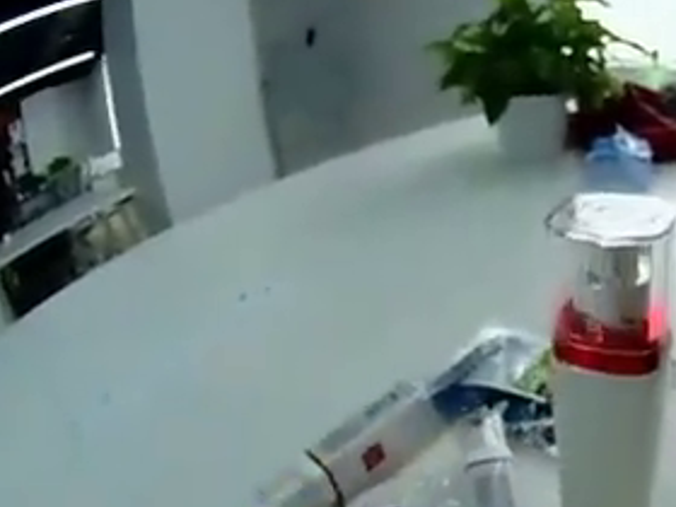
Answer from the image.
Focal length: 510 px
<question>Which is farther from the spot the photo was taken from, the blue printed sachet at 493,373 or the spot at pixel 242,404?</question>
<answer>spot at pixel 242,404</answer>
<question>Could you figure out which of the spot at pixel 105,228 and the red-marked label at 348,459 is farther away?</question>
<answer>spot at pixel 105,228</answer>
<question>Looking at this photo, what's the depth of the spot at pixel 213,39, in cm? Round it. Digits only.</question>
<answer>261</answer>
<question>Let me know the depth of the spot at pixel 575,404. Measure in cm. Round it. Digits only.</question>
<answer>15</answer>
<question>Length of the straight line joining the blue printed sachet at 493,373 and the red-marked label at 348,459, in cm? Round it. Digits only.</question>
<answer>13</answer>
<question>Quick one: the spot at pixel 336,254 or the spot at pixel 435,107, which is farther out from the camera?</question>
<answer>spot at pixel 435,107</answer>
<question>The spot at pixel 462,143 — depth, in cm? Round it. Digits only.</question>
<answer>121</answer>
